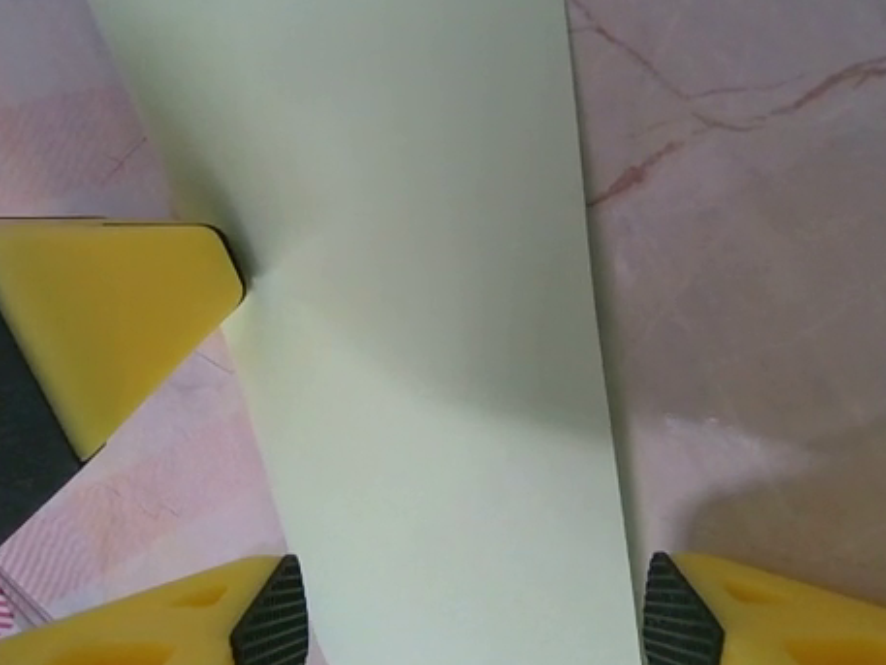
Follow the gripper's pointing line: does it get within 4 cm of the pale green paper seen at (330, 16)? Answer: No.
How far forward is the pale green paper, measured from the fingertips along where the gripper points? Answer: 4.0 cm.
